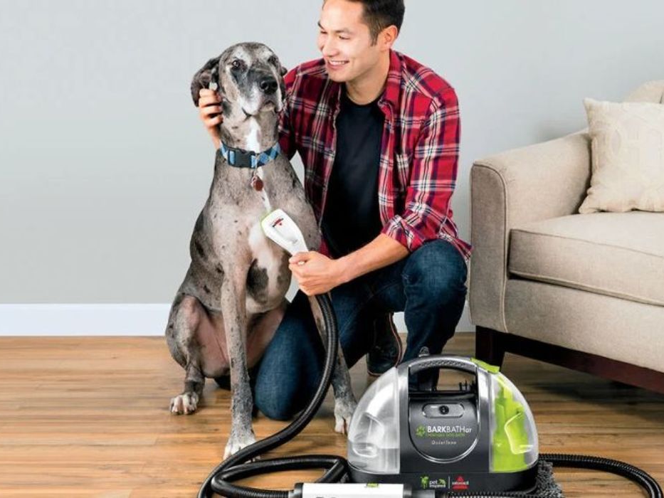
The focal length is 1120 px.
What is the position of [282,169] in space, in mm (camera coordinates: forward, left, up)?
(2618, 114, 184)

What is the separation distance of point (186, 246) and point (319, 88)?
1180 millimetres

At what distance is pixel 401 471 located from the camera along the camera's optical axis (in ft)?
7.10

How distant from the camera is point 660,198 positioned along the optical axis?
9.79 ft

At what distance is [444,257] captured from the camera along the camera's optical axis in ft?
8.70

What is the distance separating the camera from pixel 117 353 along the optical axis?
3535mm

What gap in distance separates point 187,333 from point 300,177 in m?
1.00

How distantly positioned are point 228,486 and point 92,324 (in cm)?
167

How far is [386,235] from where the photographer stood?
259 cm

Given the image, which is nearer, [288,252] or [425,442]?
[425,442]

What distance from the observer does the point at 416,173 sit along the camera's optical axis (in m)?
2.64

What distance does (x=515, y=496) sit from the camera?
6.83ft

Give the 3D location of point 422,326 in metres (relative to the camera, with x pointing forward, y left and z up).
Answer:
(2.65, -0.21, -0.18)

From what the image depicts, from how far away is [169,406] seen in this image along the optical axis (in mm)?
2966

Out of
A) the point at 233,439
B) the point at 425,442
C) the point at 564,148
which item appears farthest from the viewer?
the point at 564,148

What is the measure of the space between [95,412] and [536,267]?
1196mm

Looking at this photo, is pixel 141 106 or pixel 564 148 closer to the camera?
pixel 564 148

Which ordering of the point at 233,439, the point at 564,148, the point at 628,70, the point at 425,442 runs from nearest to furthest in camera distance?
1. the point at 425,442
2. the point at 233,439
3. the point at 564,148
4. the point at 628,70

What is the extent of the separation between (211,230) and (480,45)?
1442 millimetres

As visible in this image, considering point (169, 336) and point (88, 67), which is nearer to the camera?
point (169, 336)

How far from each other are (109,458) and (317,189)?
2.68ft

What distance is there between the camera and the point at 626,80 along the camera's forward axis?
3.68m

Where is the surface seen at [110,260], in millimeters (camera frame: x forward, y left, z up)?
(3789, 738, -37)
